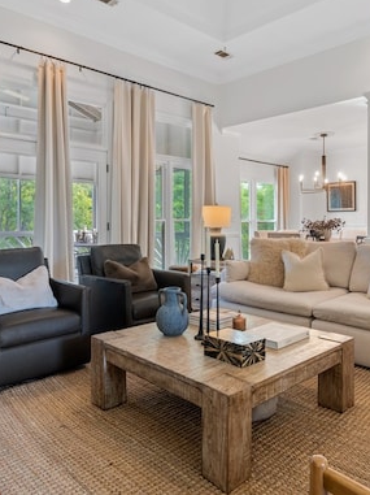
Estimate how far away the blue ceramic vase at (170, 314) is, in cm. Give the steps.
Opposite edges: (172, 286), (172, 337)
Physical size: about 31.3 cm
Apparent size = 337 - 286 = 51 px
Focal length: about 390 px
Distance = focal length * physical size / apparent size = 390 * 31.3 / 51 = 239.4 cm
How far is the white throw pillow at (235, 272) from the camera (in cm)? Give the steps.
Opposite edges: (222, 271), (249, 271)
Physical size: about 29.5 cm
Apparent size = 249 - 222 = 27 px
Distance = focal length * physical size / apparent size = 390 * 29.5 / 27 = 426.1 cm
